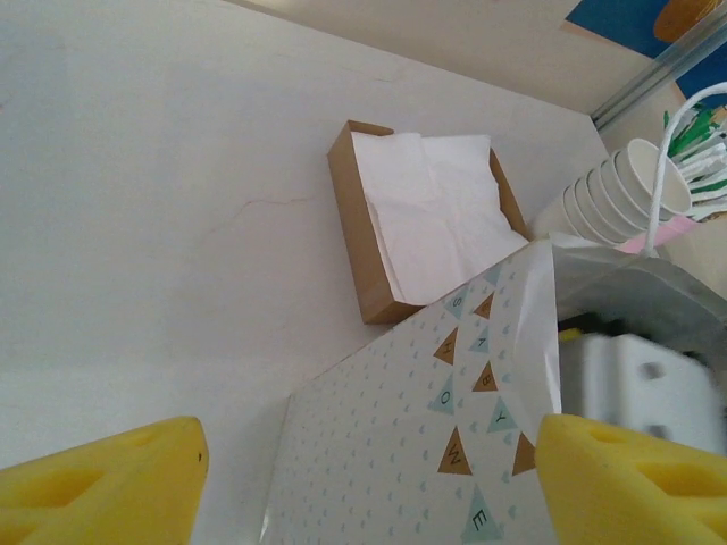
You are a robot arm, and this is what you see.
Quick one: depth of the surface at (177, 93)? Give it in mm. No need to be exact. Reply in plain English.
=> 446 mm, roughly.
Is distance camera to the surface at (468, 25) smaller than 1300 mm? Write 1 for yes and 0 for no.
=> 1
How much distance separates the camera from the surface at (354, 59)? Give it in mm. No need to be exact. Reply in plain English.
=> Estimated at 604 mm.
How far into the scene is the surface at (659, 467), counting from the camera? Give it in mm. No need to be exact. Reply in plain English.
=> Roughly 70 mm from the viewpoint.
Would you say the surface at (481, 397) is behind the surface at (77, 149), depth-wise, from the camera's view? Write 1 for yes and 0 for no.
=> 0
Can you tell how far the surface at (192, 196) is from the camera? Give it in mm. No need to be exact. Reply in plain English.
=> I'd estimate 405 mm.
